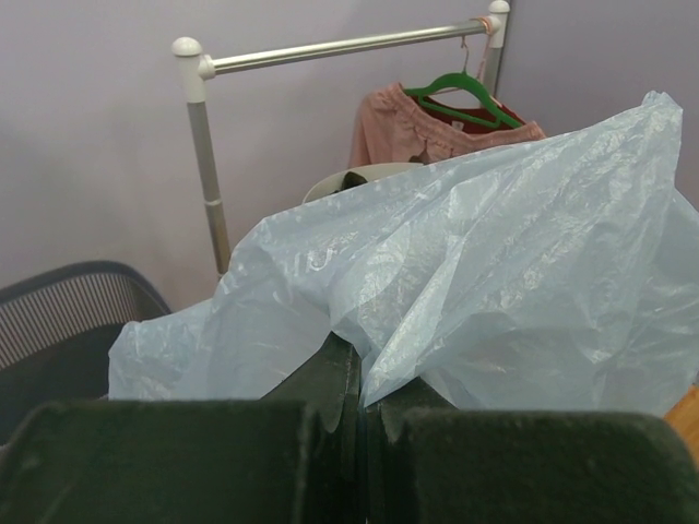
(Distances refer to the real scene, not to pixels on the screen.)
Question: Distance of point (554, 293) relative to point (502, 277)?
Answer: Approximately 1.4 cm.

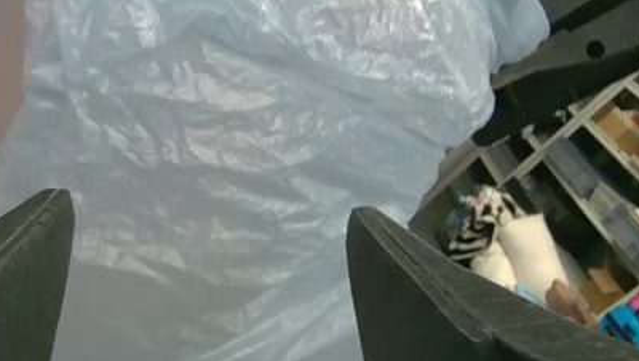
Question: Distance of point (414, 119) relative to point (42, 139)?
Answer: Approximately 10.3 cm.

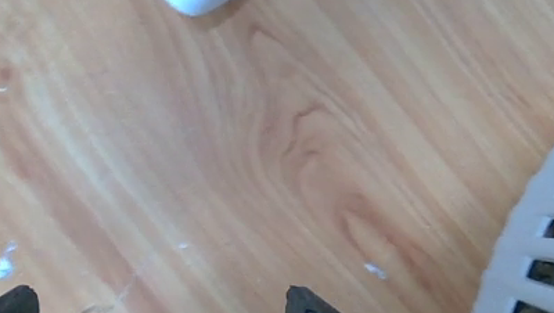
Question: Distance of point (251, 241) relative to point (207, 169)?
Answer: Approximately 3.5 cm.

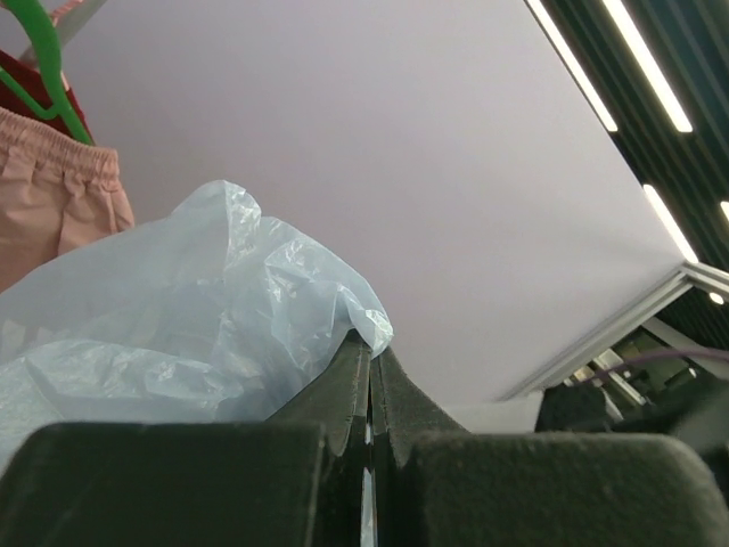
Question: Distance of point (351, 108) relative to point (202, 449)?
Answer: Approximately 75.9 cm.

